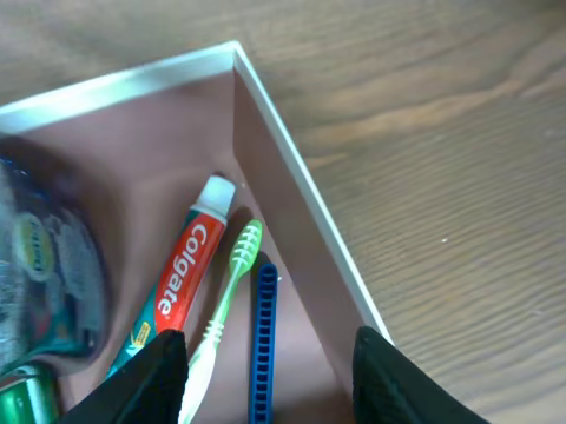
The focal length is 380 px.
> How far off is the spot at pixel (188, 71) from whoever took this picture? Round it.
15 cm or so.
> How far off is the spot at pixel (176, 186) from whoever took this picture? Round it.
22 cm or so.
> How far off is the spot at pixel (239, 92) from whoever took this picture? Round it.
16 cm or so.
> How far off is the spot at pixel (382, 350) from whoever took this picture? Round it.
8 cm or so.
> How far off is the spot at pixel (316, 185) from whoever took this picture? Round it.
23 cm or so.
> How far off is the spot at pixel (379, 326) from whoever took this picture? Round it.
12 cm or so.
